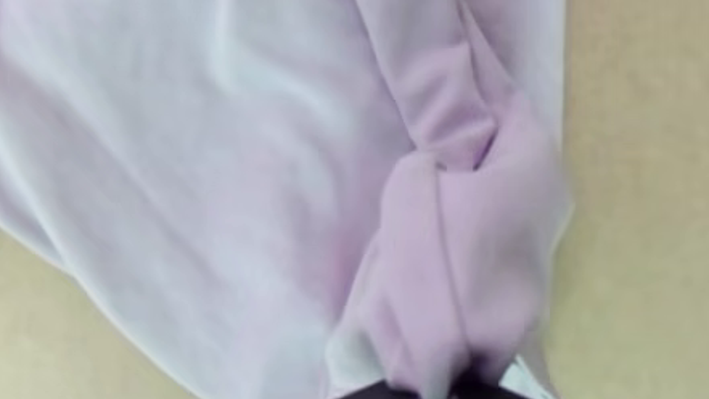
- the point at (598,145) depth estimate (centimeters): 22.4
- distance the point at (404,103) to the point at (598,145) (centimeters): 9.2
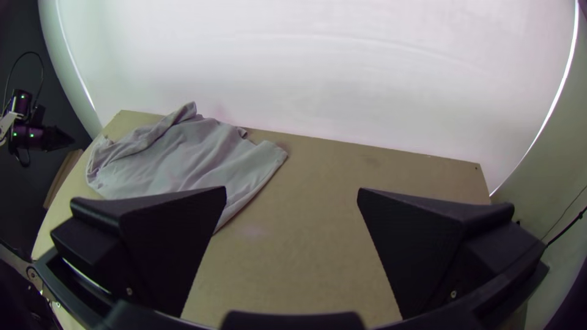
- the shirt @ (184,159) depth estimate (centimeters): 43.6
- distance the shirt @ (184,159) to the point at (370,268) (centimeters): 43.3
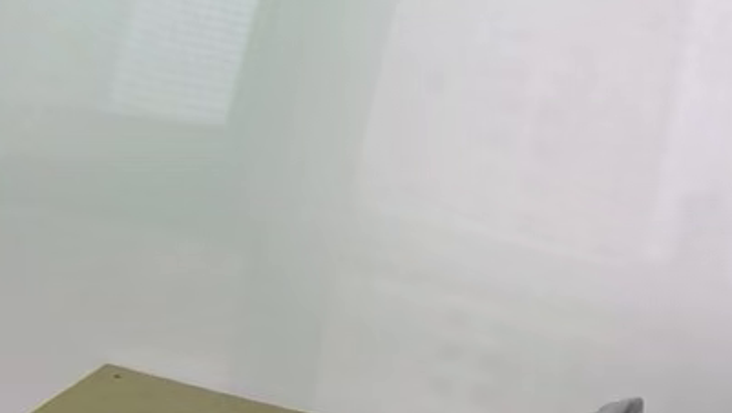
- the point at (79,114) depth estimate (centimeters): 57.5
- distance the point at (329,105) to the point at (73,174) (centimeters): 25.7
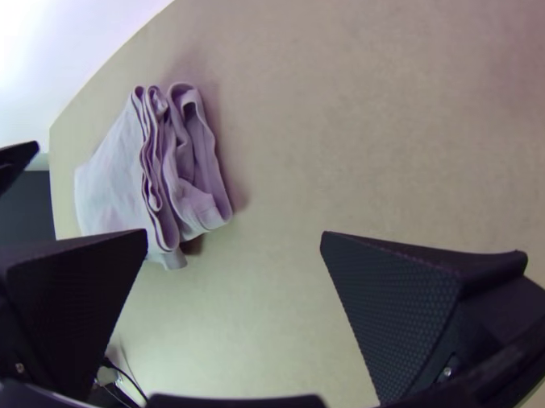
- the stacked folds @ (151,178) depth estimate (centimeters): 24.4
- distance the point at (382,31) to the stacked folds @ (151,178) (centimeters): 23.7
